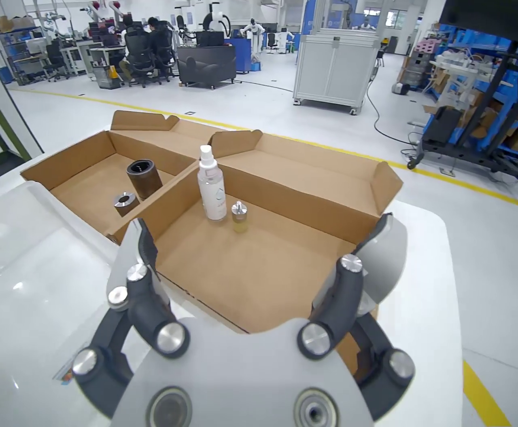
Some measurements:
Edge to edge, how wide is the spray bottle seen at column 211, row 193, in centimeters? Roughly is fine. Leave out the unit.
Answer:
4
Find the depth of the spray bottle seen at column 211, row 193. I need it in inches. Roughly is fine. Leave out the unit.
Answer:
12
